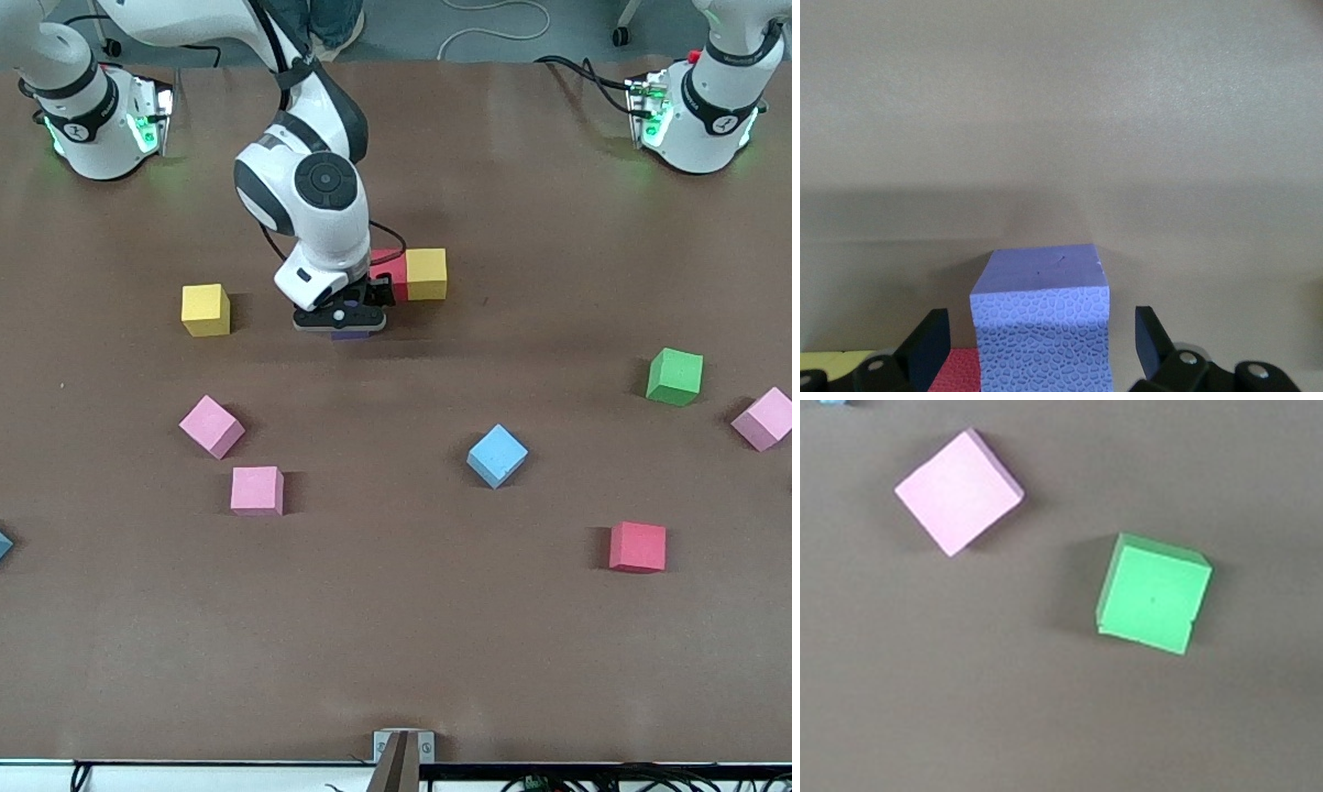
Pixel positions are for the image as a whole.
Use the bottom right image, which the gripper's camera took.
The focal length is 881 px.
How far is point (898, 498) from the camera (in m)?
0.648
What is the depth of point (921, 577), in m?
0.656
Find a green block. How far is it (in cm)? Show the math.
Pixel: (1156, 589)
Edges: (1140, 642), (1166, 546)
Span in pixels = sqrt((1166 - 1140)**2 + (642 - 546)**2) = 99 px
True span ~ 6.7 cm
Distance = focal length * true span / span in pixels = 881 * 6.7 / 99 = 59.6 cm
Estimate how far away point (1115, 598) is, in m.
0.586
